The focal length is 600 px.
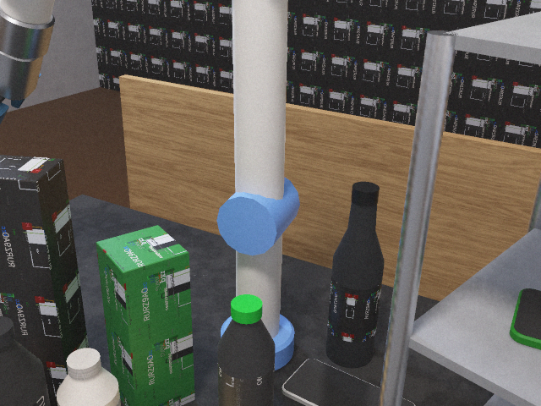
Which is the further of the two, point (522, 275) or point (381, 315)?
point (381, 315)

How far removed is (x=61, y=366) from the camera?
62.0cm

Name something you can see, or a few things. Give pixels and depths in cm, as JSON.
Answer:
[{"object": "bottle", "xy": [246, 357], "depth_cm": 57.1}]

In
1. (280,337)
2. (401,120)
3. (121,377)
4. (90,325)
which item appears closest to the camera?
(121,377)

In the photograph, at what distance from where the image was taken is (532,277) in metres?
0.520

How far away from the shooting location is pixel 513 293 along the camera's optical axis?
19.63 inches

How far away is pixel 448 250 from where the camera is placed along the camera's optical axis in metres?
0.998

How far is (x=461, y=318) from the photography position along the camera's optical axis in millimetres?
465

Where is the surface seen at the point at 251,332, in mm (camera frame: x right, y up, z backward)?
(-18, -123, -571)

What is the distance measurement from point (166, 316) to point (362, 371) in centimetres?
26.4

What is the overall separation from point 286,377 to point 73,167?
9.402 feet

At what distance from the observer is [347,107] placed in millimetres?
3692

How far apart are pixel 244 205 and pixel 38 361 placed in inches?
9.81

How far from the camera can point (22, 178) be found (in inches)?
21.07

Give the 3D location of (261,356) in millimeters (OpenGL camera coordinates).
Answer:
(-8, -146, -576)

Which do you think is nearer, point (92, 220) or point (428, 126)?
point (428, 126)

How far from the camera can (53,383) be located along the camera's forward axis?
2.071ft

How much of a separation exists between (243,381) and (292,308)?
0.281 m
